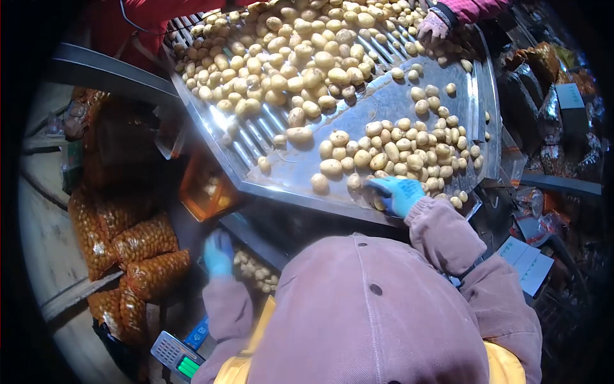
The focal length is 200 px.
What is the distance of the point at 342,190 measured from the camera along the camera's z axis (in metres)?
0.502

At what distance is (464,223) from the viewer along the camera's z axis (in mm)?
291

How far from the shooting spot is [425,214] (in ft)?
1.056

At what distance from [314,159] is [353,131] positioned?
0.122 metres

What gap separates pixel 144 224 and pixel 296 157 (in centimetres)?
137.9

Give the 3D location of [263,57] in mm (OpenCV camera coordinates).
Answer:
(-149, -384, 425)

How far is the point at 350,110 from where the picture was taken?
46.0cm

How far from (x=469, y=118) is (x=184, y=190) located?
3.583ft

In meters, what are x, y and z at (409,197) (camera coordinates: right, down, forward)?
(0.183, 0.002, 0.365)

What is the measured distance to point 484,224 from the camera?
3.455 ft

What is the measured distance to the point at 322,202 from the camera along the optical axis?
0.467 metres

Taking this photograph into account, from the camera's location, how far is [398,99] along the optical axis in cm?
44.5

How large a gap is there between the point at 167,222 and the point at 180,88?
52.33 inches

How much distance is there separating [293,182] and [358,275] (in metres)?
0.319

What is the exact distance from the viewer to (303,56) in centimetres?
40.3

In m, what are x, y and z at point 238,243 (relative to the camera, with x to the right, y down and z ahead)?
(-0.335, 0.196, 0.761)

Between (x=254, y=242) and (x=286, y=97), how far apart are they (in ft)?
1.561

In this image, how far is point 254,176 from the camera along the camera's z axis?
1.640 ft
